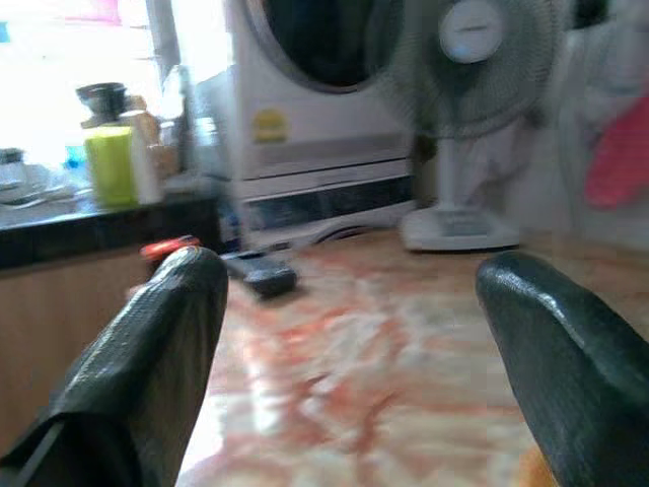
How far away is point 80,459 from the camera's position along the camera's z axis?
5.6 centimetres

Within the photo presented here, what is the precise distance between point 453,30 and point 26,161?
50.62 inches

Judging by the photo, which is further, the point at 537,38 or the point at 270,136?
the point at 270,136

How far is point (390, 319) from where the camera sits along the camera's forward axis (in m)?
0.56

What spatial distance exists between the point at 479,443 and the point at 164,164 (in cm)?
101.8

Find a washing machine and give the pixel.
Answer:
[315, 122]

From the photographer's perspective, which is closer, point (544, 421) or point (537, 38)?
point (544, 421)

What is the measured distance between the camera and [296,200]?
113.1cm

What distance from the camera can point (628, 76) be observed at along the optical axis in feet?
2.68

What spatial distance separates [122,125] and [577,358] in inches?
48.28

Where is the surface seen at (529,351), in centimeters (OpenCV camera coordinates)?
(3.9, 2.2, 8.1)

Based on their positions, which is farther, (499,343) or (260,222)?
(260,222)

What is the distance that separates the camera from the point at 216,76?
1.07 meters

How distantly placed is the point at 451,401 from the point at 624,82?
788mm

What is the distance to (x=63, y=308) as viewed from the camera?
1.02m

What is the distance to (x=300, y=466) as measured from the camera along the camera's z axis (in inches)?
13.04

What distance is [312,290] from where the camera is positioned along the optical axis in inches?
27.06

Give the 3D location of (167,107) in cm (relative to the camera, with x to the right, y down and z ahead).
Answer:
(-47.0, -38.5, 119.2)
